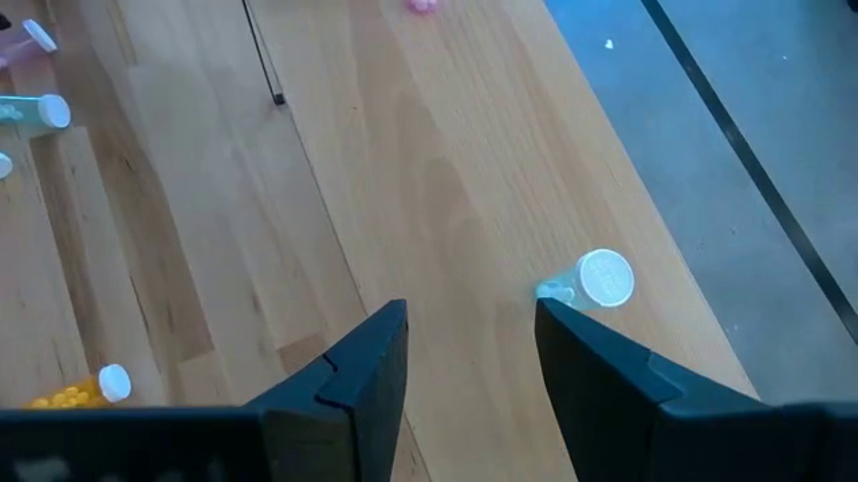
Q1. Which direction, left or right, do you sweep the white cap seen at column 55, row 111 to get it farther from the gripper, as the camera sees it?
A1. left

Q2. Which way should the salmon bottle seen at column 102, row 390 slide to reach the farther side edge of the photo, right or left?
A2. right

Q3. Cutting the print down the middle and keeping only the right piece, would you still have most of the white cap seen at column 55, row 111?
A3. no

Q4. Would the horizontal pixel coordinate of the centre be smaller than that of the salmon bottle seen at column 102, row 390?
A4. no

